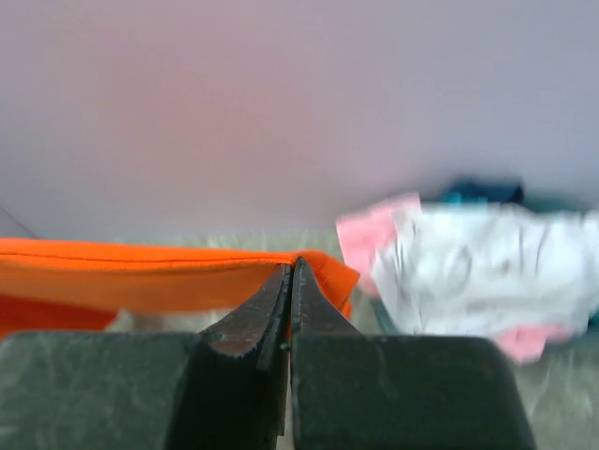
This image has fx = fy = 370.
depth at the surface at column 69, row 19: 17.9 in.
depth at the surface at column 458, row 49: 17.2 in.
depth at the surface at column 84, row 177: 27.5 in.
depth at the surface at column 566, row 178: 22.9 in.
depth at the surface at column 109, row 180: 27.5 in.
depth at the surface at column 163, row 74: 19.9 in.
